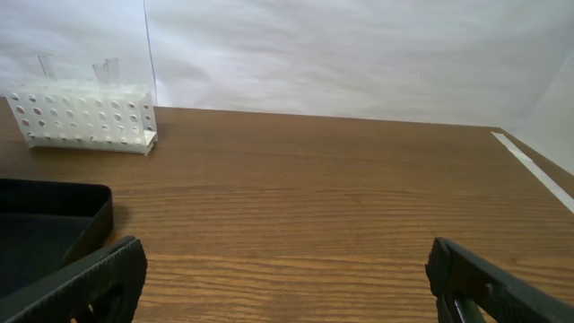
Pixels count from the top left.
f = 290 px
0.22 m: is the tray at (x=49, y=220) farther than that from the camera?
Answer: Yes
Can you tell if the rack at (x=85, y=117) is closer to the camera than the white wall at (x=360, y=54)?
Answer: Yes
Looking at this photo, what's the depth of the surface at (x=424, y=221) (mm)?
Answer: It's roughly 387 mm from the lens.
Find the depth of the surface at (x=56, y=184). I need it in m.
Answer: It's roughly 0.320 m from the lens.
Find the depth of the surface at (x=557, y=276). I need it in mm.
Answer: It's roughly 329 mm from the lens.
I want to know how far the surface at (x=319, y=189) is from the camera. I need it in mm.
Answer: Its depth is about 424 mm.
